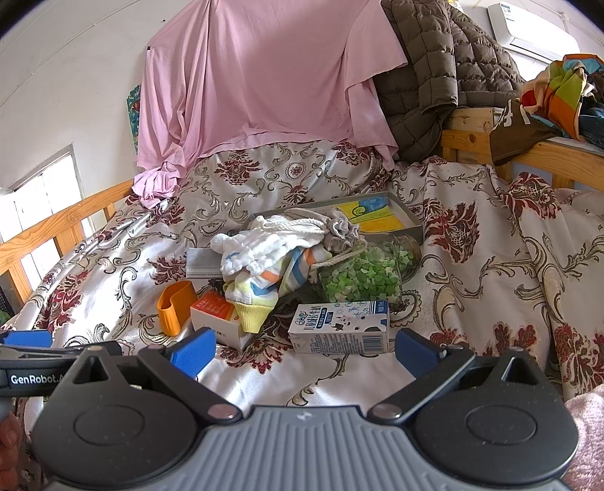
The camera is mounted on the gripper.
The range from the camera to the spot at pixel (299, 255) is 0.339 metres.
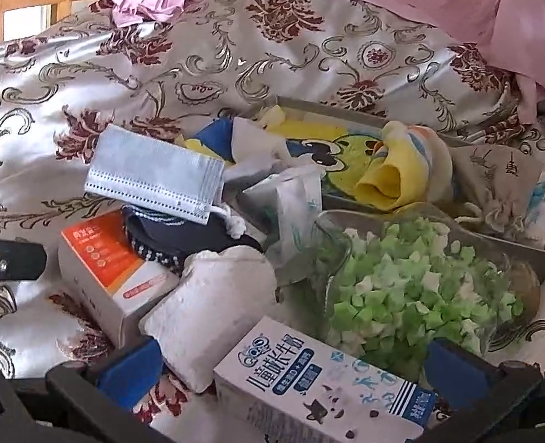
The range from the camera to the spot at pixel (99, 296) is 0.228 metres.
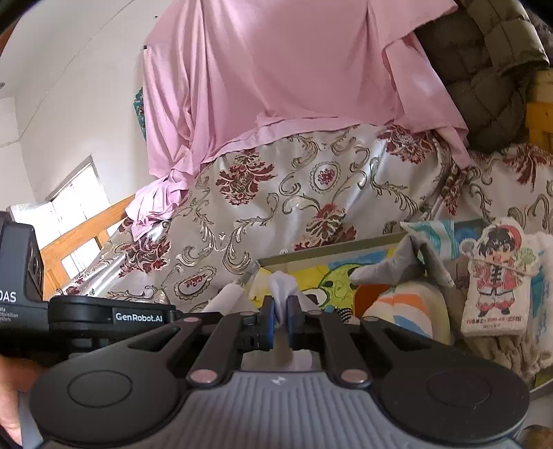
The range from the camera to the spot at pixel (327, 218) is 0.413 metres.
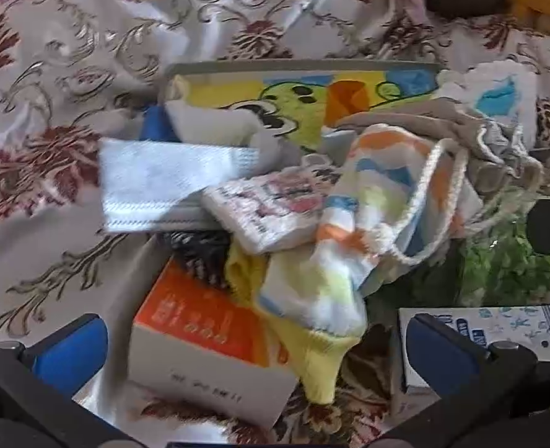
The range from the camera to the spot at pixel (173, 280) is 0.220 metres.
